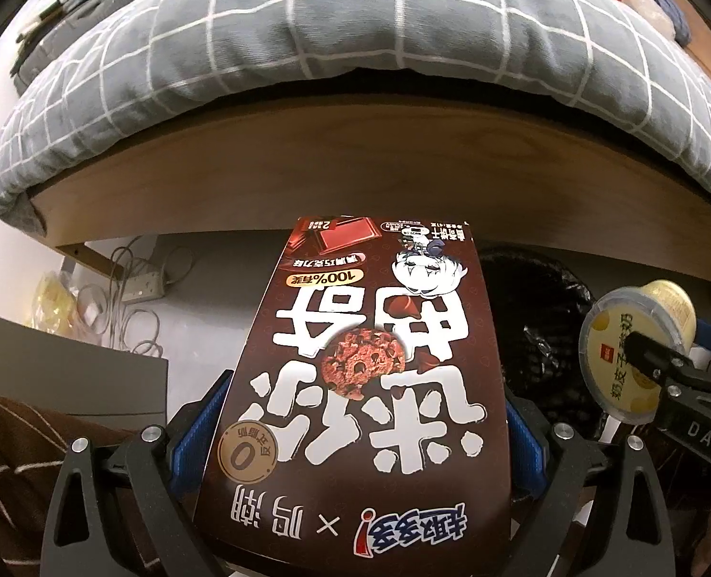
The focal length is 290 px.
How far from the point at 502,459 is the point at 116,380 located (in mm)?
731

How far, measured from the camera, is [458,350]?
0.091m

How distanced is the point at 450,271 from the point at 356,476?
0.085 metres

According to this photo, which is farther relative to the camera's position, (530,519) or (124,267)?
(124,267)

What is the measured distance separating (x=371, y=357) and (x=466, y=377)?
31 millimetres

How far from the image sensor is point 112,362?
0.491m

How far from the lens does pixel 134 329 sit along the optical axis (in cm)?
60.4

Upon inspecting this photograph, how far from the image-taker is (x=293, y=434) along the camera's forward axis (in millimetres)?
76

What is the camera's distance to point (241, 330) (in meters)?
0.577

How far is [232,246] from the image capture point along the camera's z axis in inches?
25.09

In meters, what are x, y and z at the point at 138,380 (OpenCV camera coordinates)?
(-0.502, 0.209, 0.519)

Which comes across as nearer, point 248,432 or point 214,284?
point 248,432

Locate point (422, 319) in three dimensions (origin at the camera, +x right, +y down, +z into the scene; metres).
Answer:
(0.024, 0.011, 0.101)

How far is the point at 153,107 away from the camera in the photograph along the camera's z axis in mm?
125

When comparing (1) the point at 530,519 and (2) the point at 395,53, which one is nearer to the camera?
(1) the point at 530,519

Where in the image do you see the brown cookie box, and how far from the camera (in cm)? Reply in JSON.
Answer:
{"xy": [359, 387], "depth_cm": 8.5}

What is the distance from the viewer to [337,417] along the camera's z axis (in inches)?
3.11

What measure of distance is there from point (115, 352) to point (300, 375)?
702mm
